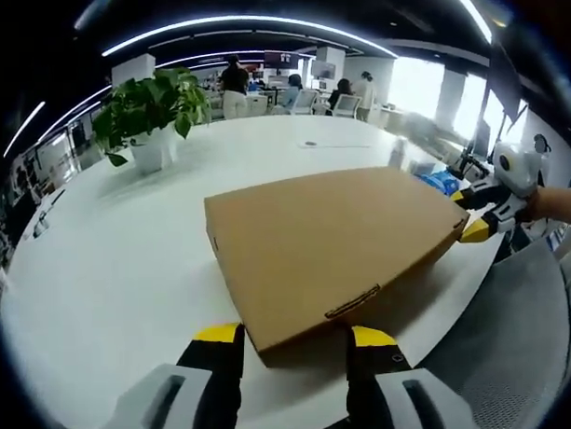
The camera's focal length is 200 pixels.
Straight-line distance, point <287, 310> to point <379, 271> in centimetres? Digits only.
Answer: 6.3
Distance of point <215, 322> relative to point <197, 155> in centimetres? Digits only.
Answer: 51.6
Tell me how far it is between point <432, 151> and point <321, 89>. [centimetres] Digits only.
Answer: 228.9
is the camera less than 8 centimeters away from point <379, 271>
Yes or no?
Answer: No.
